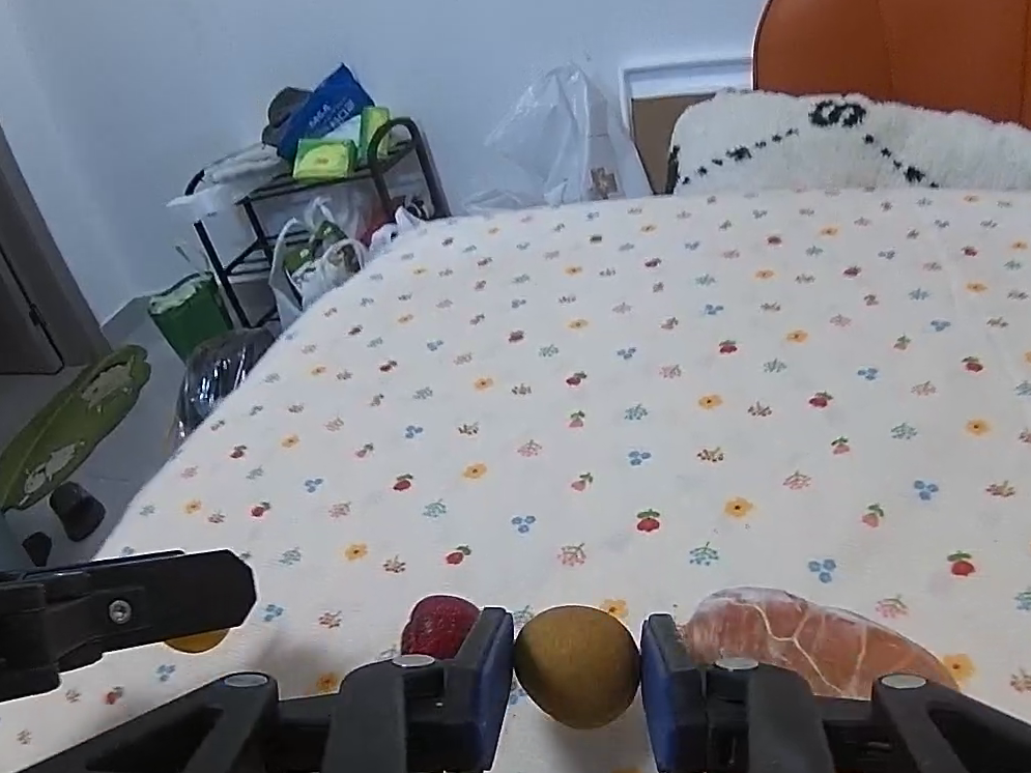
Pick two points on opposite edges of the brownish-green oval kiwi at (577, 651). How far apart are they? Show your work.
Actual span ≈ 2.1 cm
Edge pixels: (577, 606), (577, 728)
Span in the image = 728 − 606 = 122 px
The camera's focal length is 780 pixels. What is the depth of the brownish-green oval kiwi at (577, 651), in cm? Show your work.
Distance = focal length × actual span ÷ span in the image = 780 × 2.1 ÷ 122 = 13.4 cm
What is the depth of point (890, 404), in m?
0.235
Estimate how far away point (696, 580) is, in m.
0.201
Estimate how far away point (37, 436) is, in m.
2.005
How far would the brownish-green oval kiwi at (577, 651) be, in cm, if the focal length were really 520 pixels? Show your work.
Distance = focal length × actual span ÷ span in the image = 520 × 2.1 ÷ 122 = 9.0 cm
